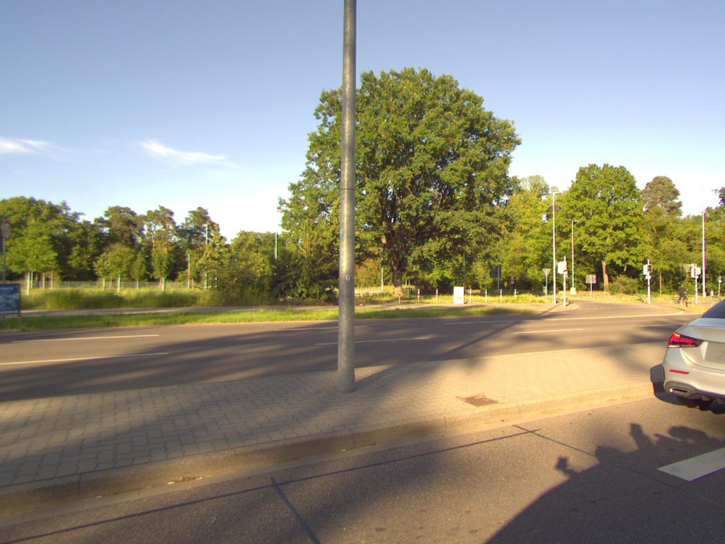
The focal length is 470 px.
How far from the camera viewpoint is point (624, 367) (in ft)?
22.4

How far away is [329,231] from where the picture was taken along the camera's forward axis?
30.1 meters

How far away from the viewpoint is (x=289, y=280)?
26860 millimetres

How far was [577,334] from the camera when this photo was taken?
1182cm

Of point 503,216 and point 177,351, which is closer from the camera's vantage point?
point 177,351

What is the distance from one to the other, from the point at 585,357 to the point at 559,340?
3.31 meters

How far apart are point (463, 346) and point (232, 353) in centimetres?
449

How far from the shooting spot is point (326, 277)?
26834 mm

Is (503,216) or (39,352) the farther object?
(503,216)

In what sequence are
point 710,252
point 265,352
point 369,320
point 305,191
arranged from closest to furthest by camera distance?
point 265,352 < point 369,320 < point 305,191 < point 710,252

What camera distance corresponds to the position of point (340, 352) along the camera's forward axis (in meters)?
8.64

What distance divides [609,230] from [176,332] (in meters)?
73.8

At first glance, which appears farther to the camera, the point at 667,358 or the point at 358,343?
the point at 358,343

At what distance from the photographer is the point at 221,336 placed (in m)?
11.3

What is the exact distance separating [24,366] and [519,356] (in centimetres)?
770

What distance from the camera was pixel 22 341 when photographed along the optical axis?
1020 cm

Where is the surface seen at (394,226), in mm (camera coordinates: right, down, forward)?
(3211, -4408, 47008)

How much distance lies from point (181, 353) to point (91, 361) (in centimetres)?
137

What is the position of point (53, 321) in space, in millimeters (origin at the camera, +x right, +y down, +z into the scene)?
(-9108, 1404, 14560)

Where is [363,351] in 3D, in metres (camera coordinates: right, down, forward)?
(0.03, 1.43, 8.74)

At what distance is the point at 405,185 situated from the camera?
38483 millimetres

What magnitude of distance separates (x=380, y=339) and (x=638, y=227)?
7842 centimetres

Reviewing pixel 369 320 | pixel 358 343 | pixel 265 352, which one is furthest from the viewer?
pixel 369 320
